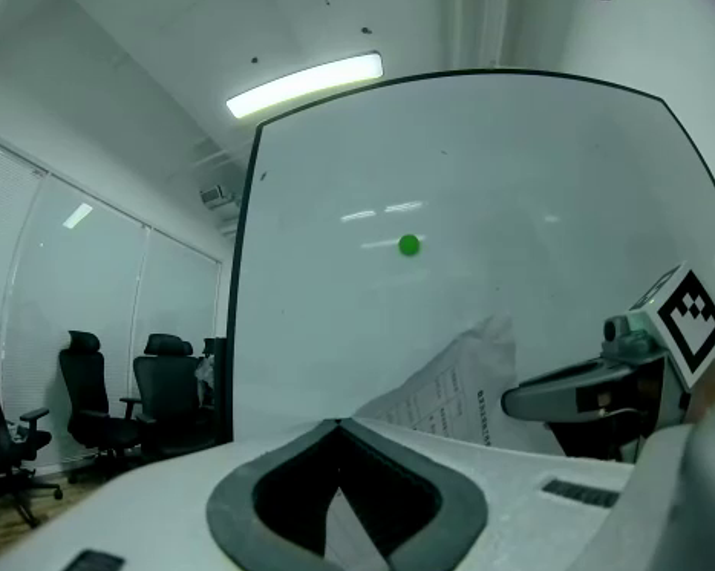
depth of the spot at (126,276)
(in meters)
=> 1.60m.
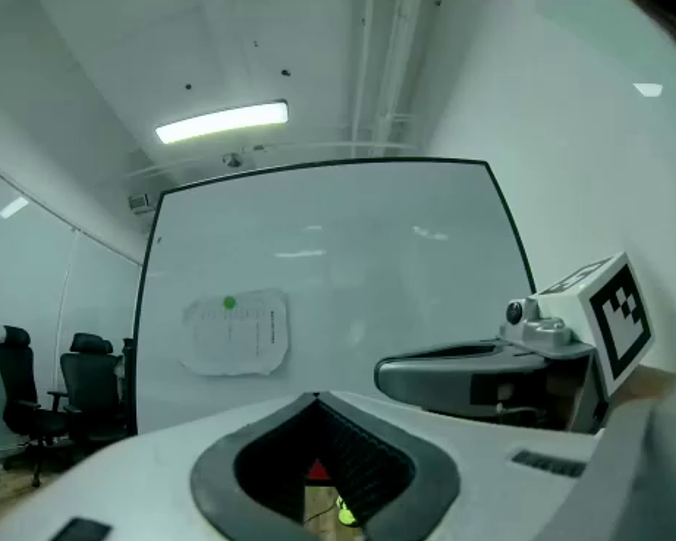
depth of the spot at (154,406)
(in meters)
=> 0.43m.
